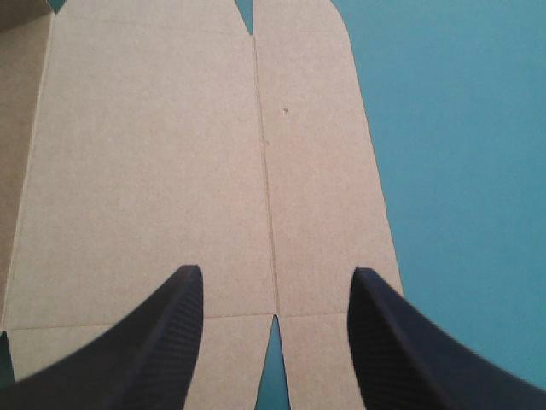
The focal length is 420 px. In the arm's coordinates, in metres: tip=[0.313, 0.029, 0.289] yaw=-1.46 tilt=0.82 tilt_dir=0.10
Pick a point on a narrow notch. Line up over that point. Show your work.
Narrow notch: at (273, 350)
Going straight down, the gripper lands at: (269, 355)
Offset right in the image: about 0.002 m
Offset up in the image: about 0.004 m
Image right, in the arm's axes = (cos(yaw), sin(yaw)) = (cos(-1.46), sin(-1.46)) = (0.111, -0.994)
Image up, in the arm's axes = (-sin(yaw), cos(yaw)) = (0.994, 0.111)
Move = offset right * image right + offset up * image up = 0.002 * (0.111, -0.994) + 0.004 * (0.994, 0.111) = (0.004, -0.002) m
Goal = tip + move = (0.313, 0.029) + (0.004, -0.002) = (0.317, 0.027) m
Distance to move = sqrt(0.004^2 + (-0.002)^2) = 0.004 m
Already lined up (within 0.02 m)? 0.004 < 0.02, so yes
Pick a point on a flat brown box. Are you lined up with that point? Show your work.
Flat brown box: at (153, 171)
Going straight down, the gripper lands at: (269, 355)
Offset right in the image: about -0.099 m
Offset up in the image: about 0.141 m
Image right, in the arm's axes = (cos(yaw), sin(yaw)) = (cos(-1.46), sin(-1.46)) = (0.111, -0.994)
Image up, in the arm's axes = (-sin(yaw), cos(yaw)) = (0.994, 0.111)
Move = offset right * image right + offset up * image up = -0.099 * (0.111, -0.994) + 0.141 * (0.994, 0.111) = (0.129, 0.114) m
Goal = tip + move = (0.313, 0.029) + (0.129, 0.114) = (0.442, 0.143) m
Distance to move = sqrt(0.129^2 + 0.114^2) = 0.172 m
Lined up (within 0.02 m)? 0.172 >= 0.02, so no
